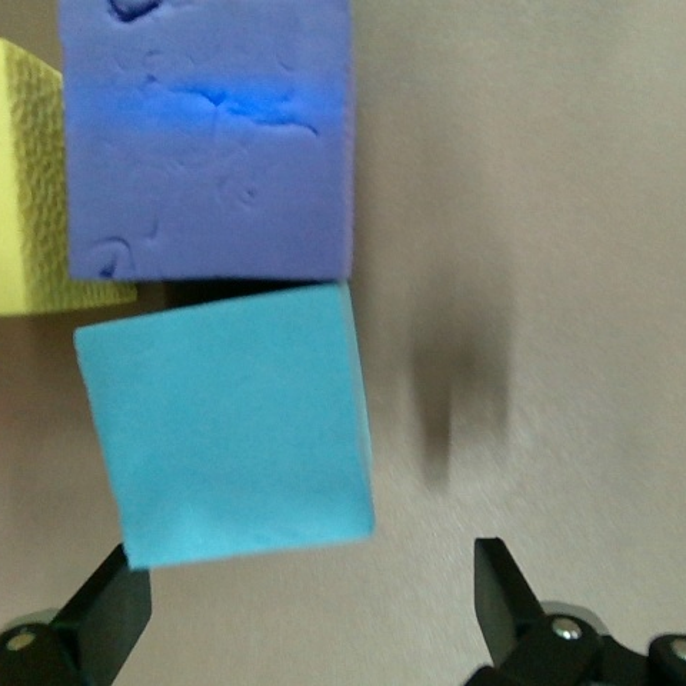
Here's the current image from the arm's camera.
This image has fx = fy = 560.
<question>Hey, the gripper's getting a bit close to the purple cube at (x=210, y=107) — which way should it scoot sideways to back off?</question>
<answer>right</answer>
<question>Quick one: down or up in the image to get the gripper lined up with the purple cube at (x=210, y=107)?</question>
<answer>up</answer>
